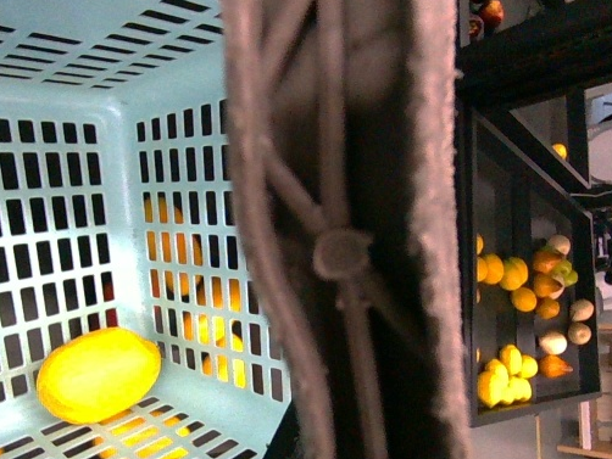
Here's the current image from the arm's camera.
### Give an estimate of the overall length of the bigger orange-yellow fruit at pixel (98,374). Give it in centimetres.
About 7.9 centimetres.

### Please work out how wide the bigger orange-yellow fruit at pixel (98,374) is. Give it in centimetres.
About 5.5 centimetres.

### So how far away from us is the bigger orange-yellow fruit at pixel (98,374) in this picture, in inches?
About 12.2 inches.

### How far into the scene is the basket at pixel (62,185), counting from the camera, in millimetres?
About 305 millimetres.

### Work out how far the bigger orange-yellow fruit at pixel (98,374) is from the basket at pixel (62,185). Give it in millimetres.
About 122 millimetres.

